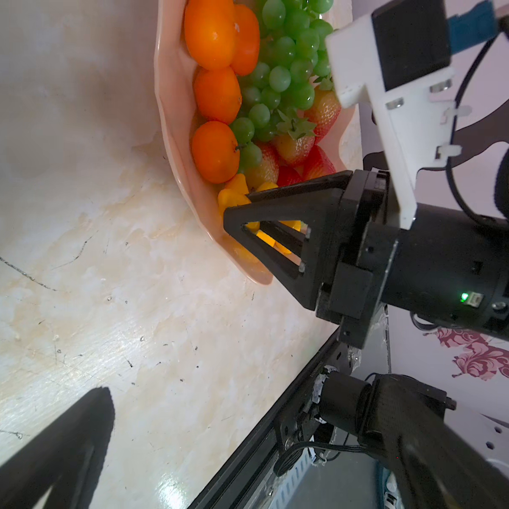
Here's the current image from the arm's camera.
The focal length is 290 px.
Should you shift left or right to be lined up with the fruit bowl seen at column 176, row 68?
left
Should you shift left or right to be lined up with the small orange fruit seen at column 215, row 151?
left
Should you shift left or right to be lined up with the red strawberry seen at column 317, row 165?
right
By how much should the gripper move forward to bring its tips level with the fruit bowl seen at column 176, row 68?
roughly 15.3 cm
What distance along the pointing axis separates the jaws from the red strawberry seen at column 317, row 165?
roughly 22.3 cm
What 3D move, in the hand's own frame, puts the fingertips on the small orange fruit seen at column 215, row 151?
left: 1.9 cm, up: 5.1 cm, forward: 15.3 cm
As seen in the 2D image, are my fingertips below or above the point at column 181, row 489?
above
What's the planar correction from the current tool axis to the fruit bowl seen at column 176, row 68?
left: 4.3 cm, up: 10.0 cm
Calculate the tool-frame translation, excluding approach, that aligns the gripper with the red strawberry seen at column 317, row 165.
right: 7.5 cm, up: 2.6 cm
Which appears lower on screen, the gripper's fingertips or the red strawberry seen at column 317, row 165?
the gripper's fingertips
